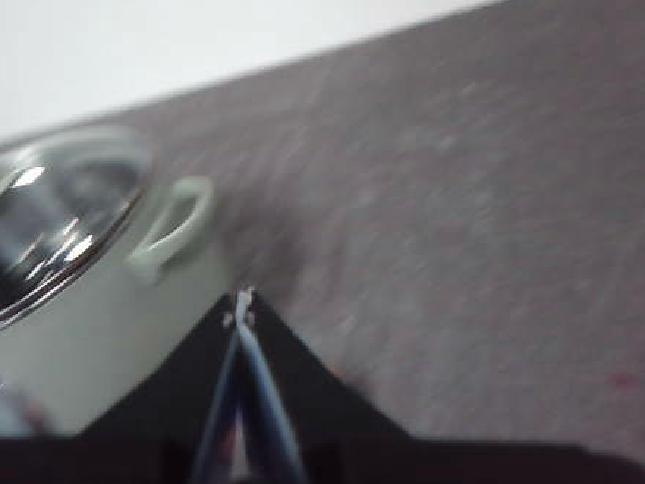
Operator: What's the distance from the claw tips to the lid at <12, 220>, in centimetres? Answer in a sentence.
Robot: Right now, the lid at <12, 220> is 34.1 centimetres from the gripper tips.
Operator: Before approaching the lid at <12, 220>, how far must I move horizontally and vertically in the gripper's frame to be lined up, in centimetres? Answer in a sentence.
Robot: The sideways and vertical offset from the gripper's axis to the lid at <12, 220> is 15.1 centimetres left and 11.0 centimetres down.
